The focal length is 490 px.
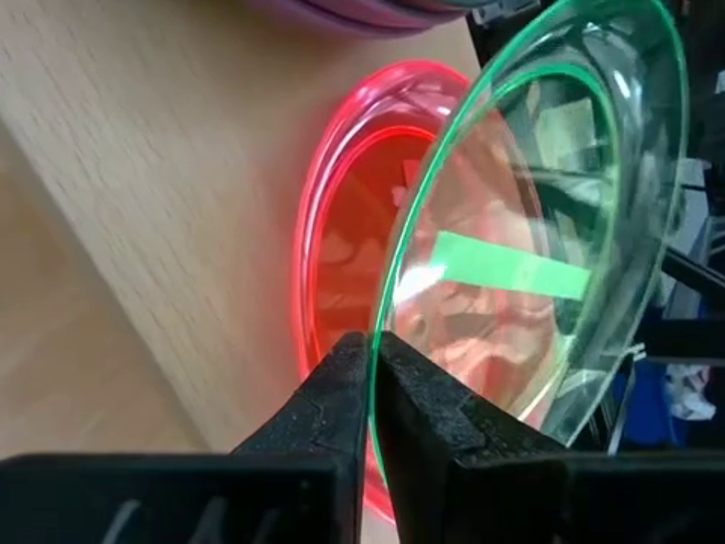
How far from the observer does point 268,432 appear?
63mm

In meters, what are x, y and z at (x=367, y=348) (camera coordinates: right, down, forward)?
(0.001, 0.015, 0.099)

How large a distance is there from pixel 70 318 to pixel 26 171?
15.3 cm

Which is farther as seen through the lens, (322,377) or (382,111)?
(382,111)

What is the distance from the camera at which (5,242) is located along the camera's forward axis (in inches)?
7.93

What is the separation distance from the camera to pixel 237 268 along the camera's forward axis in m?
0.123

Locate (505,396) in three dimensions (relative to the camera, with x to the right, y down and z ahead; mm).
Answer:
(48, 42, 168)

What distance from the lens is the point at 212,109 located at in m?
0.120

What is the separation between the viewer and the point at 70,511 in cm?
3.4

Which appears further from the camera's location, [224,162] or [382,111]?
[382,111]

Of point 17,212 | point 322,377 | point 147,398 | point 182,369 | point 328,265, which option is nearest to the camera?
point 322,377

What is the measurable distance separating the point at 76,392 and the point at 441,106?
0.204 m

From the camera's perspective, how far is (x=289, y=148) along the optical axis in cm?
13.8

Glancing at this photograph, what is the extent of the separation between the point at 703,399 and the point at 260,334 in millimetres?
2221

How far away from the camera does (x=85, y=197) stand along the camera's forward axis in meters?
0.096

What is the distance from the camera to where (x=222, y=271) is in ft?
0.393

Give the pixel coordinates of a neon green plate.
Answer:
[550, 180]

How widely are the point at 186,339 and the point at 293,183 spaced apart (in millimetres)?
54
